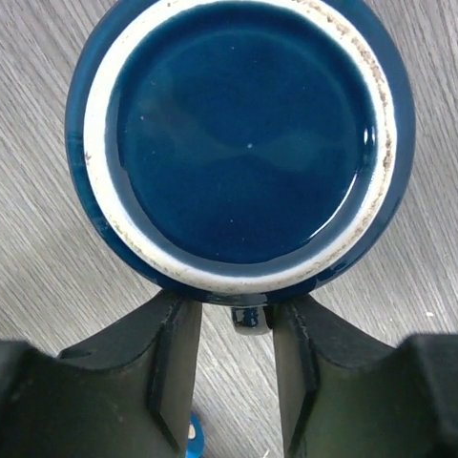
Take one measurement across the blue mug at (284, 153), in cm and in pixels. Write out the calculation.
Physical size ≈ 8.5 cm
Edges: (68, 153), (412, 153)
Size in pixels = 412 - 68 = 344 px
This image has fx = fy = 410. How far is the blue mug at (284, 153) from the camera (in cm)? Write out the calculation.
Depth = focal length × physical size / size in pixels = 410 × 8.5 / 344 = 10.1 cm
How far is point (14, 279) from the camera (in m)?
0.19
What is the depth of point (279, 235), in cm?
10.9
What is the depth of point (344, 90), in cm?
9.8
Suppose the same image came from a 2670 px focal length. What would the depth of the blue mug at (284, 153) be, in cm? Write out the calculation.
Depth = focal length × physical size / size in pixels = 2670 × 8.5 / 344 = 66.0 cm
